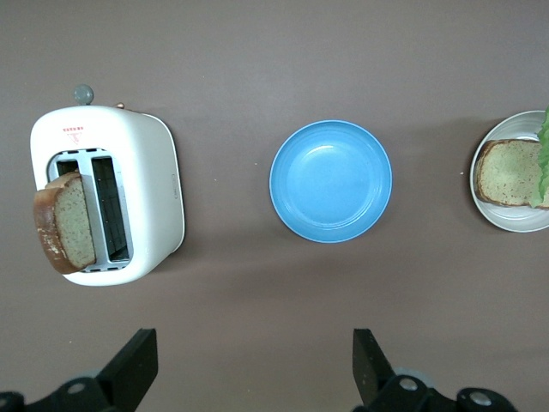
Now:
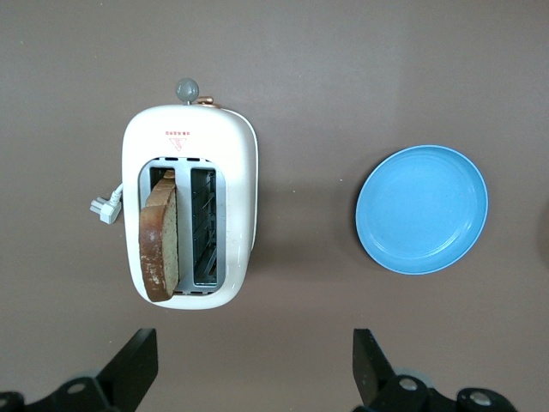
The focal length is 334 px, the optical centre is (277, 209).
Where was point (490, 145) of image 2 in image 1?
[386, 115]
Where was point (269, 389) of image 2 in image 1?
[224, 372]
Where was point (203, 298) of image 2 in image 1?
[118, 272]
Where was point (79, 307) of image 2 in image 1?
[37, 311]
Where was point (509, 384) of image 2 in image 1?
[453, 341]
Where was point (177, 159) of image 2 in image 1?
[77, 151]
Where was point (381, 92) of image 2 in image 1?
[278, 81]
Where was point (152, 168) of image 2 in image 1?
[58, 162]
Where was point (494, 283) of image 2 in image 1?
[418, 244]
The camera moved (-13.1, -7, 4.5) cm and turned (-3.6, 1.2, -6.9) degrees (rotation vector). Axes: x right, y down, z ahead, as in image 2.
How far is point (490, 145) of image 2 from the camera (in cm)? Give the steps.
Match in image 1: (386, 115)
Lens distortion: small
Without the rotation = (386, 115) rotated by (3.6, -1.2, 6.9) degrees = (392, 106)
Shift in x = 392 - 490 = -98 px
Pixels from centre = 392 - 277 = 115 px
Depth = (focal length × move right - pixels from centre × move ahead) / shift = (334 × (-13.1) - 115 × 4.5) / (-98) = (-4375.4 - 517.5) / (-98) = -4892.9 / (-98) = 49.9 cm
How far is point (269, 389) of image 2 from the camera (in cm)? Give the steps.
Match in image 1: (224, 372)
Lens distortion: small
Without the rotation = (224, 372) rotated by (3.6, -1.2, 6.9) degrees = (201, 340)
Shift in x = 201 - 269 = -68 px
Pixels from centre = 201 - 277 = -76 px
Depth = (focal length × move right - pixels from centre × move ahead) / shift = (334 × (-13.1) - (-76) × 4.5) / (-68) = (-4375.4 - (-342)) / (-68) = -4033.4 / (-68) = 59.3 cm
